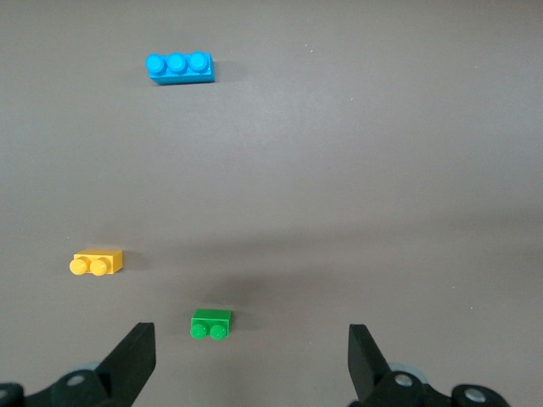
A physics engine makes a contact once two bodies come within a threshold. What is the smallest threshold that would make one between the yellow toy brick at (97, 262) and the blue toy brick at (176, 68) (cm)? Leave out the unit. 27.8
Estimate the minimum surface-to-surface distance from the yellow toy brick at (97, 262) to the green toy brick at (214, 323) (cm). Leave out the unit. 14.3
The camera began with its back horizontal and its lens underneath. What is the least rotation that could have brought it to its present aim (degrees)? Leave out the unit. 7
